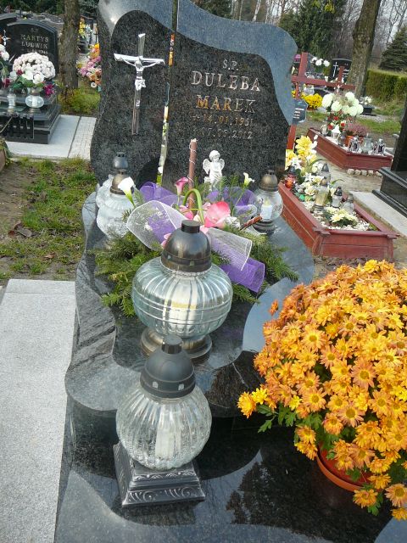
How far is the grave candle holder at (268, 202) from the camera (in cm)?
243.3
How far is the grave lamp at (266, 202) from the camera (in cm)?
243.3
